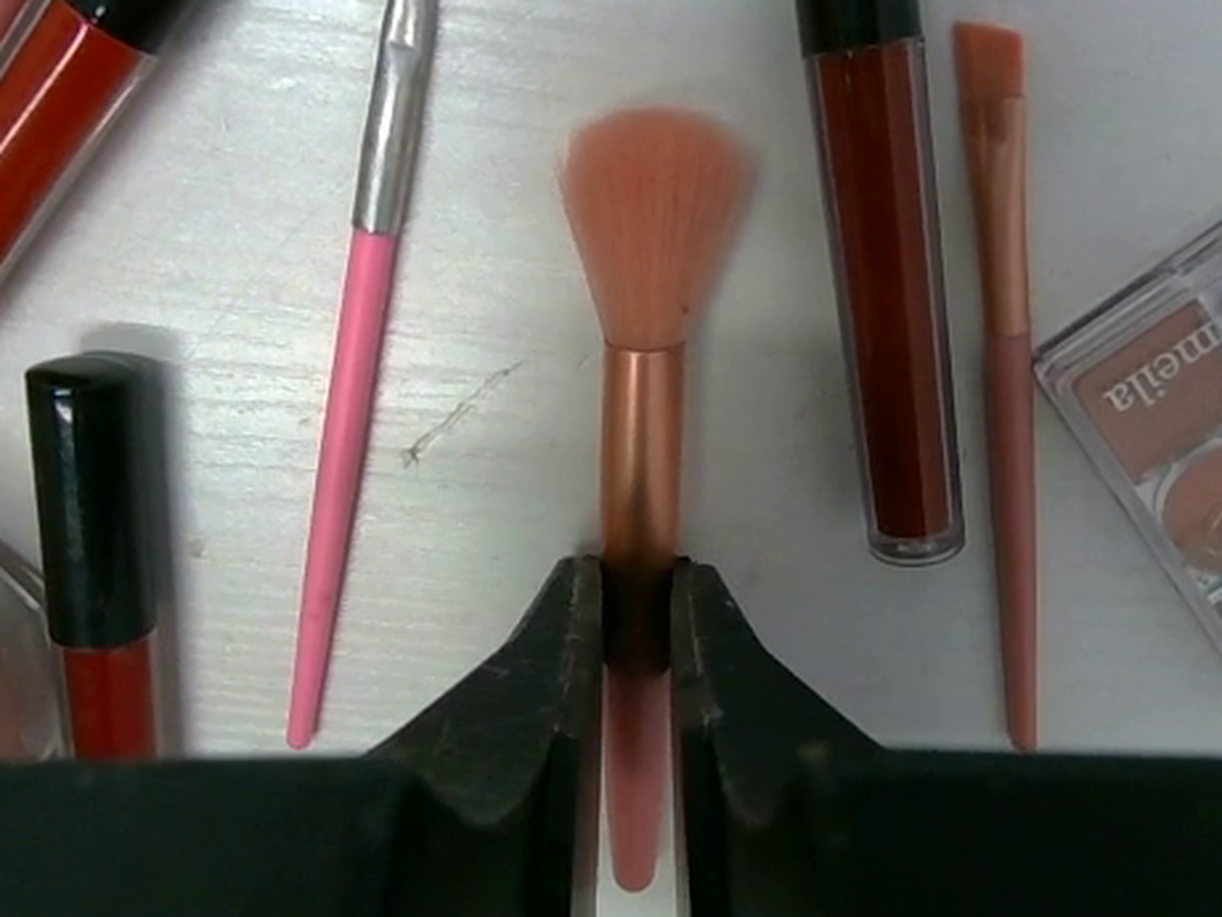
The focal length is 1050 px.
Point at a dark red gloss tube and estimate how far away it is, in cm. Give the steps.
Position in the image: (873, 152)
Edge pixels: (823, 188), (934, 176)
Size in pixels = √((934 - 823)² + (188 - 176)²) = 112 px
Physical size ≈ 1.3 cm
Depth = focal length × physical size / size in pixels = 1050 × 1.3 / 112 = 12.2 cm
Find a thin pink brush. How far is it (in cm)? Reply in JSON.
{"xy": [359, 337], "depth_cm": 13.6}
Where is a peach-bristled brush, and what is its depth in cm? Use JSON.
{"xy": [650, 208], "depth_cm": 12.8}
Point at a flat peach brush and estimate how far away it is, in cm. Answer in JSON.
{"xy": [1005, 364], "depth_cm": 13.6}
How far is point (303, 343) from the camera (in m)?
0.138
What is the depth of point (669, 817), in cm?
16.2
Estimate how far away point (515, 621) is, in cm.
15.2
